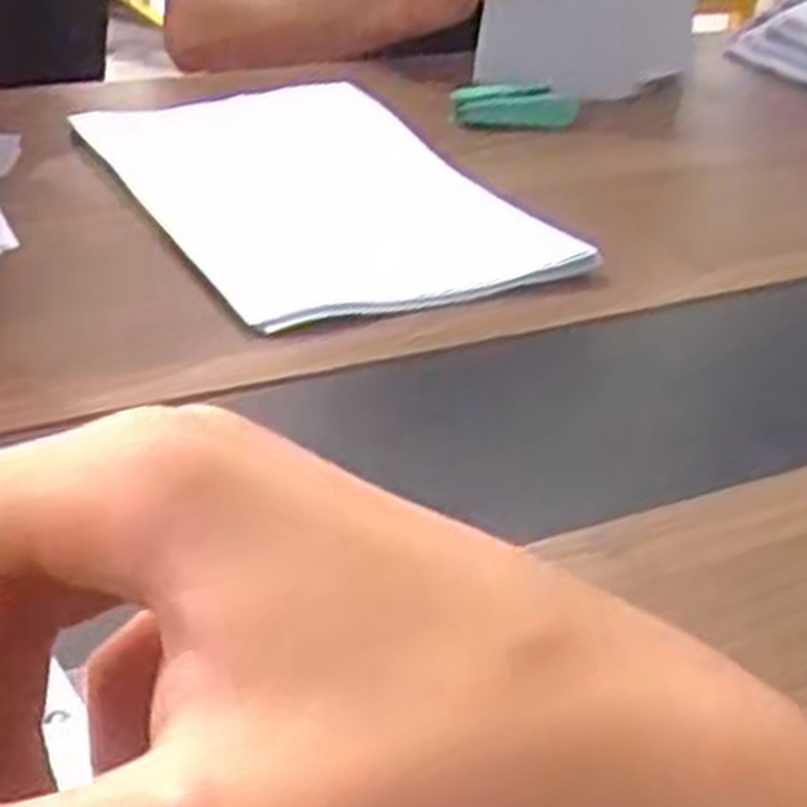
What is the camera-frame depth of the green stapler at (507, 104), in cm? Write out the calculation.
Edge pixels: (451, 105), (580, 107)
Physical size across the view: about 10.1 cm
Size in pixels = sqrt((580 - 451)^2 + (107 - 105)^2) = 129 px
Focal length: about 1280 px
Distance = focal length * physical size / size in pixels = 1280 * 10.1 / 129 = 100.2 cm
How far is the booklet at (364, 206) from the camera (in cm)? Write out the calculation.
Edge pixels: (68, 120), (596, 263)
Physical size across the view: about 34.5 cm
Size in pixels = sqrt((596 - 68)^2 + (263 - 120)^2) = 547 px
Distance = focal length * physical size / size in pixels = 1280 * 34.5 / 547 = 80.7 cm
